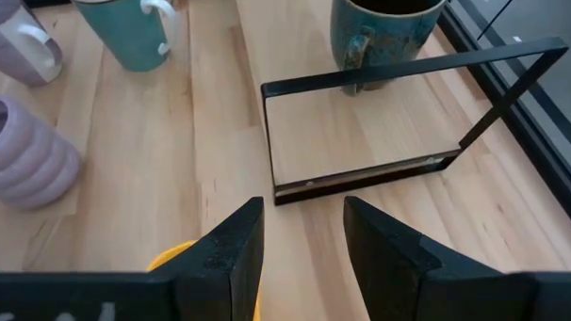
For an arm entering from the right edge of the camera's view, which of the ribbed purple mug at (30, 163) or the dark teal mug at (403, 23) is first in line? Answer: the dark teal mug
Should I tell a person facing the camera to turn to their left from the ribbed purple mug at (30, 163) to find the dark teal mug at (403, 23)? Answer: yes
